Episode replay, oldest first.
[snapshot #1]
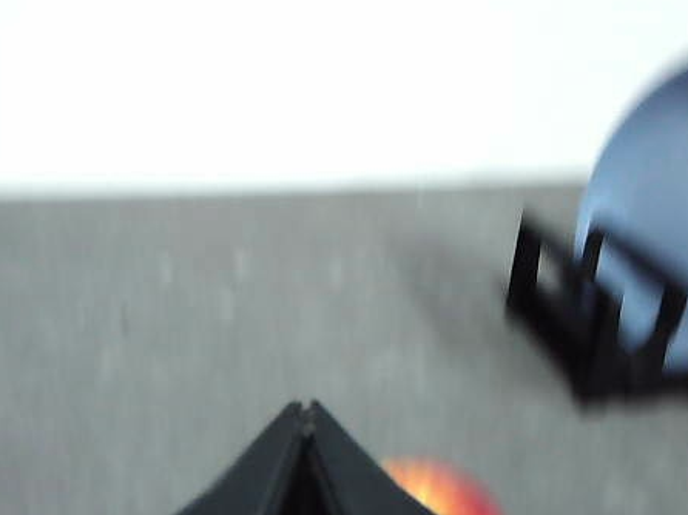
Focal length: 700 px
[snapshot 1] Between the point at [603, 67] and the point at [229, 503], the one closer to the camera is the point at [229, 503].
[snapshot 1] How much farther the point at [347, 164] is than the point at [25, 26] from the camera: 13 centimeters.
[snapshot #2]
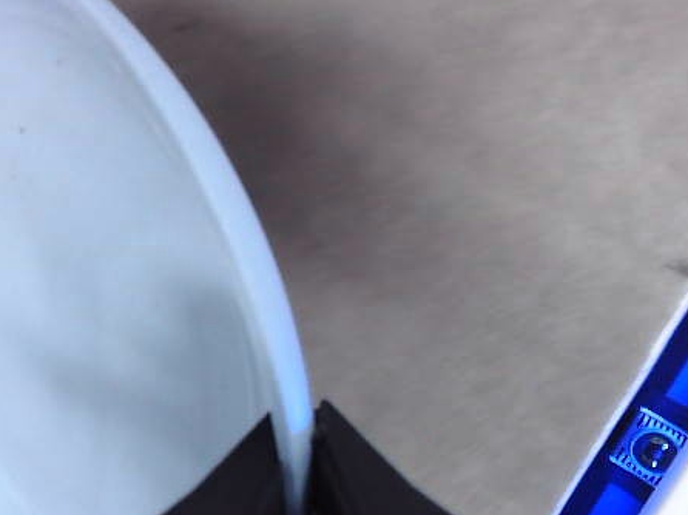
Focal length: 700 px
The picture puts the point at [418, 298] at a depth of 30 centimeters.
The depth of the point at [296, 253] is 32 centimeters.
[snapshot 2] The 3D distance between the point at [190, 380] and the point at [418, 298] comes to 16 centimeters.
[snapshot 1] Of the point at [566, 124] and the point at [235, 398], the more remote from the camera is the point at [566, 124].
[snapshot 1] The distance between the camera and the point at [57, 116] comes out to 69 centimeters.
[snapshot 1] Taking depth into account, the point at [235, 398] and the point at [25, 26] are 45 centimeters apart.
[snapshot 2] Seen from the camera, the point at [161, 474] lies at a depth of 17 centimeters.
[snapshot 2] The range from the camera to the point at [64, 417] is 19 centimeters.
